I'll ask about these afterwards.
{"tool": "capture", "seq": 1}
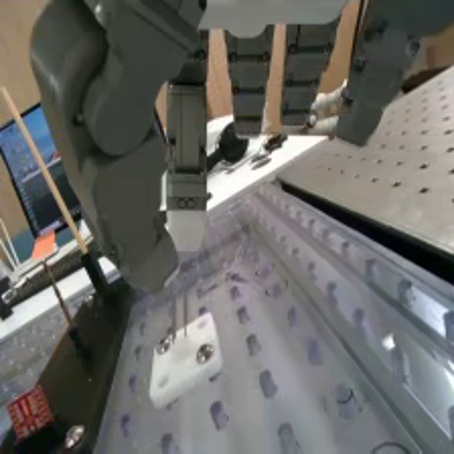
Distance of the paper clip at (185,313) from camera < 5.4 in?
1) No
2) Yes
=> 1) No
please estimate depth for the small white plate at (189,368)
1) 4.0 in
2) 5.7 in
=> 2) 5.7 in
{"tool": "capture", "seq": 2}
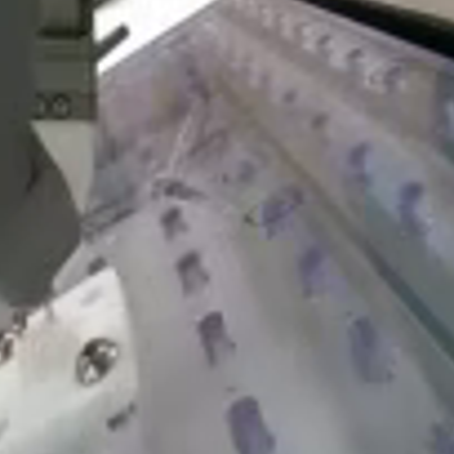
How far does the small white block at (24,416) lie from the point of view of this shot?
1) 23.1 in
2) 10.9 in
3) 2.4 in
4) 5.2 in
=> 4) 5.2 in
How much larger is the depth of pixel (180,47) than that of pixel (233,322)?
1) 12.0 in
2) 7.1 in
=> 2) 7.1 in
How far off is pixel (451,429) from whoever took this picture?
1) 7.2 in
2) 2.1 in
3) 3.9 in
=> 3) 3.9 in
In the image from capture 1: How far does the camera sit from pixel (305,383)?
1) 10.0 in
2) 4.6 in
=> 2) 4.6 in
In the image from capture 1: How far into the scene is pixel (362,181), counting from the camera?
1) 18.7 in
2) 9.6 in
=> 2) 9.6 in
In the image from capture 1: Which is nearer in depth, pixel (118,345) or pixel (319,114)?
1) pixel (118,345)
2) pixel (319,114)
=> 1) pixel (118,345)
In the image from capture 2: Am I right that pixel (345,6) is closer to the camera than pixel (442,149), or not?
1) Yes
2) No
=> 2) No
